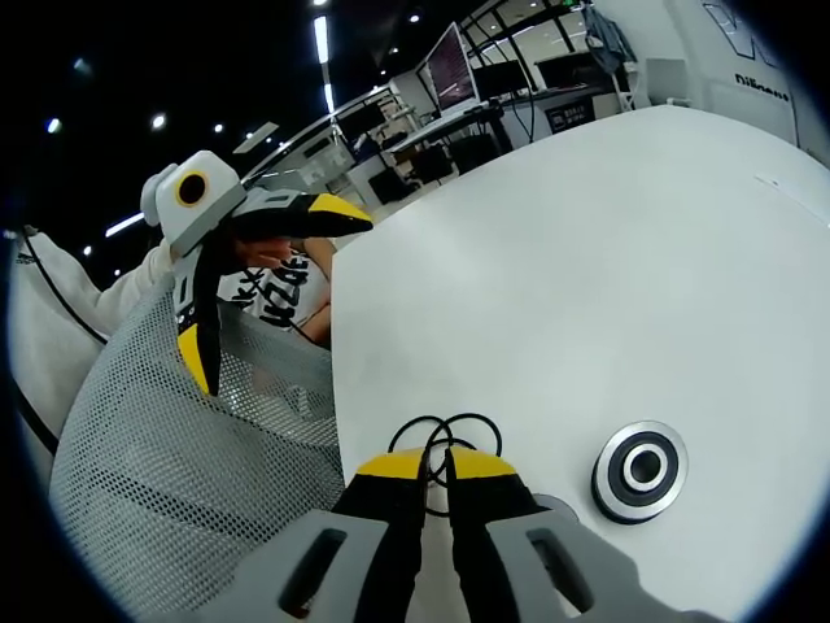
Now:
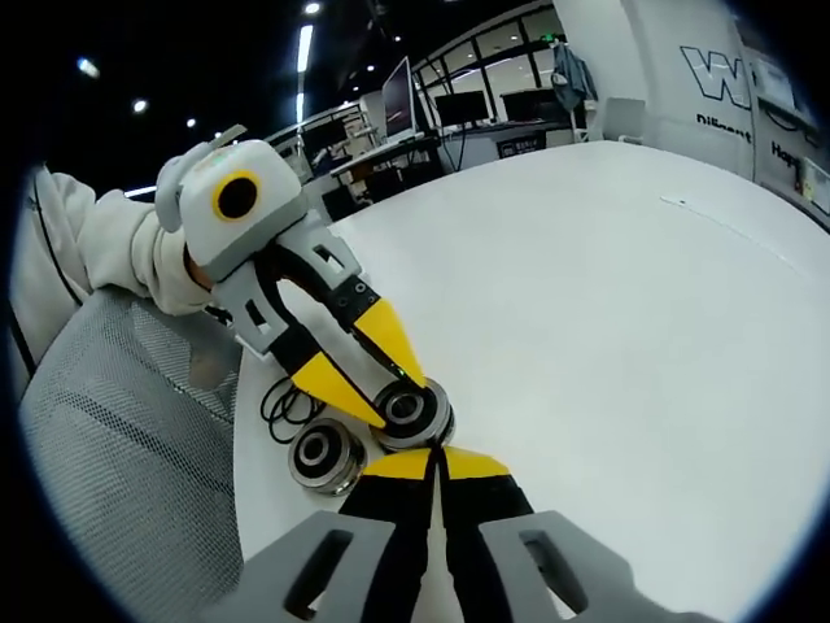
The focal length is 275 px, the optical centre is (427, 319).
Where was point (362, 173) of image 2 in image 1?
[407, 153]
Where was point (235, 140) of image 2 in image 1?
[267, 138]
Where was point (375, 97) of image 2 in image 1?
[408, 77]
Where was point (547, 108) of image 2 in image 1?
[588, 72]
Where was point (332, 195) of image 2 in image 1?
[379, 178]
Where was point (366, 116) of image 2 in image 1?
[400, 97]
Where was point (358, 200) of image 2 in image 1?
[406, 181]
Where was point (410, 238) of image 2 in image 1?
[526, 219]
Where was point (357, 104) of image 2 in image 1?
[387, 87]
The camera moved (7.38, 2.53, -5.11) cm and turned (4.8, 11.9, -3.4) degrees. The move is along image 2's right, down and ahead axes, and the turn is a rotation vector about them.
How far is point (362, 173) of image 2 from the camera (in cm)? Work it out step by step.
Match in image 1: (407, 153)
Lens distortion: too large to triangulate
Depth by eye ≈ 336.3 cm
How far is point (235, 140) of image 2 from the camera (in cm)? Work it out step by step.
Match in image 1: (267, 138)
Lens distortion: too large to triangulate
Depth by eye ≈ 342.5 cm
